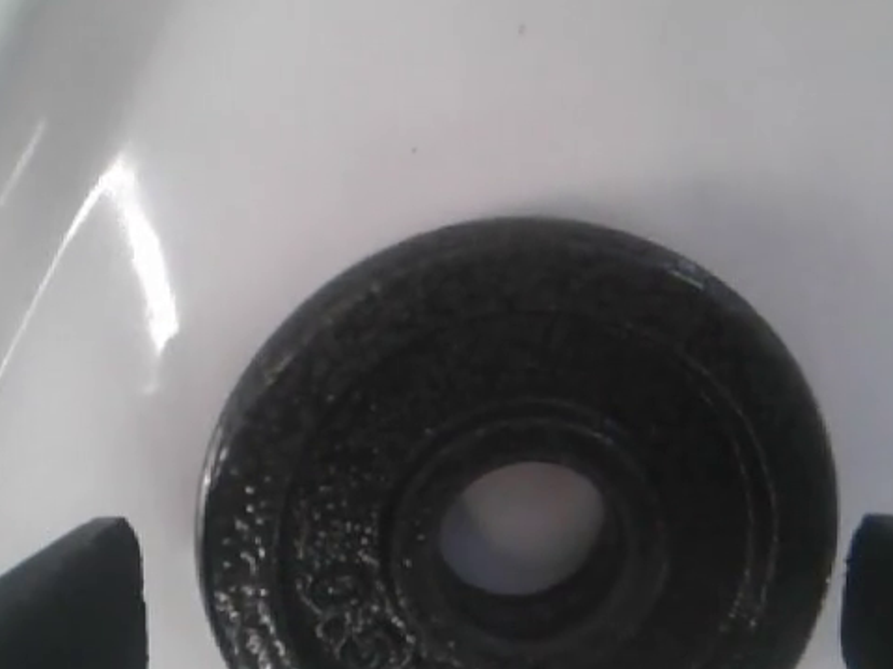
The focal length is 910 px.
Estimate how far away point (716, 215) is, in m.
0.143
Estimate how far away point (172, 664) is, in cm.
14.9
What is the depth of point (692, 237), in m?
0.143
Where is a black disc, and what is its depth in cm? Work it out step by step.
Location: (478, 349)
Endpoints: (202, 521), (836, 521)
Apparent size = 836 - 202 = 634 px
True size ~ 8.9 cm
Depth = focal length * true size / apparent size = 910 * 8.9 / 634 = 12.8 cm
